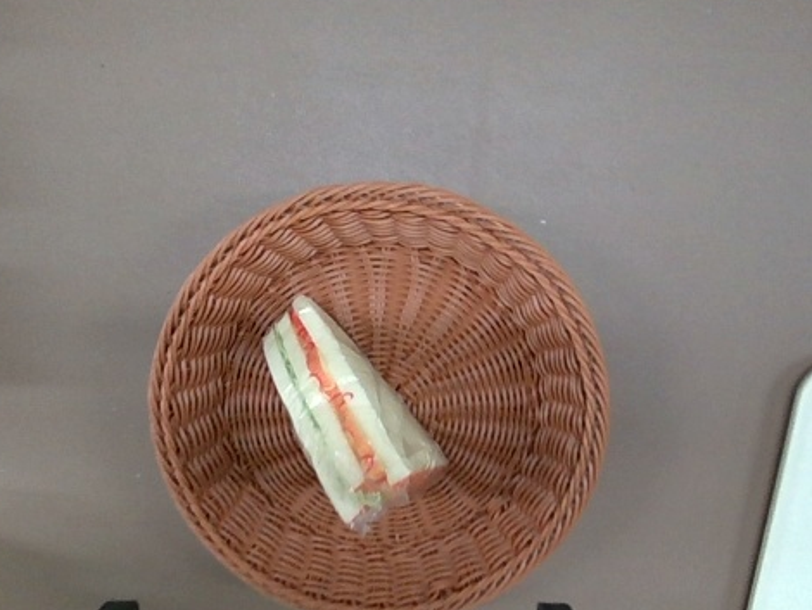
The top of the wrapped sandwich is 12.9 cm above the work surface.
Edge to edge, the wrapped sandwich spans 6.1 cm.
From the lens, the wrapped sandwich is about 37.1 cm away.
